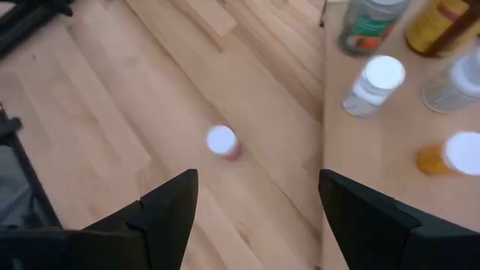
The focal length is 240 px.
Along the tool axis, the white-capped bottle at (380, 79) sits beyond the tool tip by 16.7 cm.
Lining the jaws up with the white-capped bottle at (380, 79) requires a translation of 14.1 cm to the right and 2.4 cm up.
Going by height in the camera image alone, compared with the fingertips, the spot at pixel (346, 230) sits lower.
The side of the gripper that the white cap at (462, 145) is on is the right.
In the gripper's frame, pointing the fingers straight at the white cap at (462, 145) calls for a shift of 21.8 cm to the right and 3.8 cm down.
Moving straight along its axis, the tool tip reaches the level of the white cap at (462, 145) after 13.1 cm.
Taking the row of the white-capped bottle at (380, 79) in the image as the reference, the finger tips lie below it.
